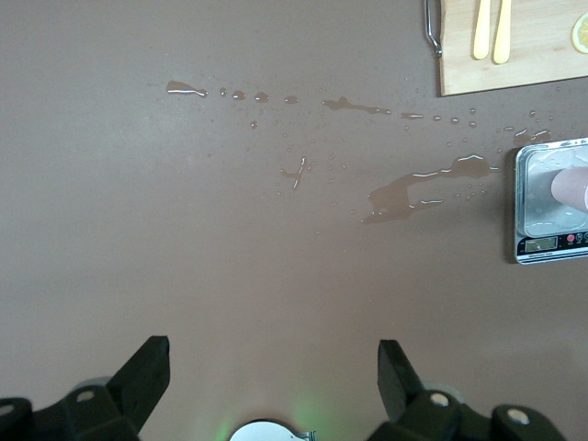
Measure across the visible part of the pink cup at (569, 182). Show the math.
Physical span ≈ 5.8 cm
Edges: (569, 168), (569, 206)
Span in pixels = 206 - 168 = 38 px
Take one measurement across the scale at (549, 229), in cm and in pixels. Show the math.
Physical span ≈ 20.1 cm
Edges: (551, 142), (551, 260)
Span in pixels = 260 - 142 = 118 px
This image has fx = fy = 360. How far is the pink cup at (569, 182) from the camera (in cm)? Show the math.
Depth = focal length · physical span / span in pixels = 360 · 5.8 / 38 = 54.9 cm
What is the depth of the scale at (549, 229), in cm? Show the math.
Depth = focal length · physical span / span in pixels = 360 · 20.1 / 118 = 61.3 cm
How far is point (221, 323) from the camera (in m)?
0.66
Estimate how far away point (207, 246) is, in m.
0.62
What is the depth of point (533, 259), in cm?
61.1
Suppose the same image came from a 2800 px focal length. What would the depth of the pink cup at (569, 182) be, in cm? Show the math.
Depth = focal length · physical span / span in pixels = 2800 · 5.8 / 38 = 427.4 cm
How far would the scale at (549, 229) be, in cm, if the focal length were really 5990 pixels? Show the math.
Depth = focal length · physical span / span in pixels = 5990 · 20.1 / 118 = 1020.3 cm
